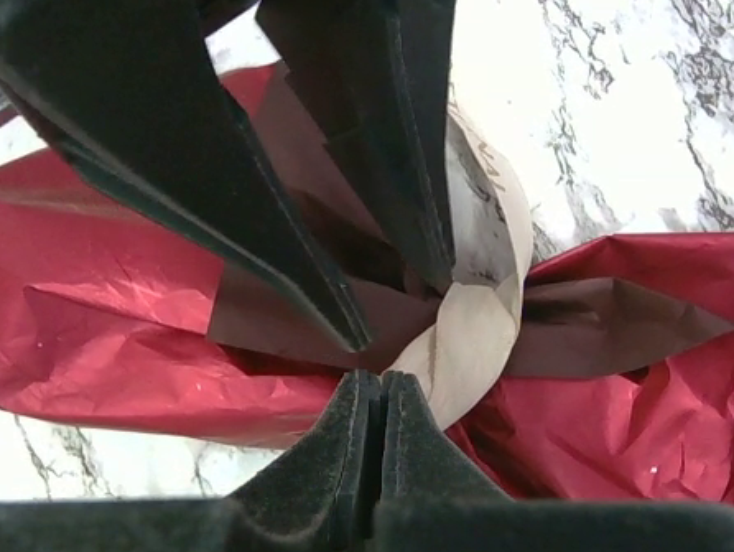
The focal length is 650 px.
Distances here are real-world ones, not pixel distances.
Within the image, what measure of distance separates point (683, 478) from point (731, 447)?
17 millimetres

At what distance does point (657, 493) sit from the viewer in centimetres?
18.3

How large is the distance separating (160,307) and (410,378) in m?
0.091

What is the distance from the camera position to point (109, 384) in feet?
0.671

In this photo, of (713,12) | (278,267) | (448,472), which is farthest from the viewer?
(713,12)

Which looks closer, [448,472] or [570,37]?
[448,472]

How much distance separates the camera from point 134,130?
0.083 meters

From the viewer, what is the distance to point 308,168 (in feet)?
0.722

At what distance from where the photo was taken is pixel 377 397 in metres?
0.122

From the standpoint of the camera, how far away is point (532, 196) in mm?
247

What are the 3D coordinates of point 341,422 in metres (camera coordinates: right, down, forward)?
(-0.004, 0.024, 0.107)

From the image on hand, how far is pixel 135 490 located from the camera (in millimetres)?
272

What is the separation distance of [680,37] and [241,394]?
206 mm

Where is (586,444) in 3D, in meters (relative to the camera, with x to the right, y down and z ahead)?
(0.065, 0.050, 0.186)

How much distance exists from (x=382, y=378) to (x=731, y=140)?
0.179 meters

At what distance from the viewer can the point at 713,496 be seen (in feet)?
0.580

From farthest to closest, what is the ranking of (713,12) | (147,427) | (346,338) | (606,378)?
(713,12), (147,427), (606,378), (346,338)

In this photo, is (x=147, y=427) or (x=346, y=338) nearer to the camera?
(x=346, y=338)

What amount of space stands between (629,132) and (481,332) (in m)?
0.110

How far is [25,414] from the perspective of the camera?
0.208 metres

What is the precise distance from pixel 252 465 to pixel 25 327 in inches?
4.10

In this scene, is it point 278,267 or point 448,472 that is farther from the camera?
point 278,267

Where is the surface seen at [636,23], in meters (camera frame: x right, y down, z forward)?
(0.103, -0.096, 0.243)
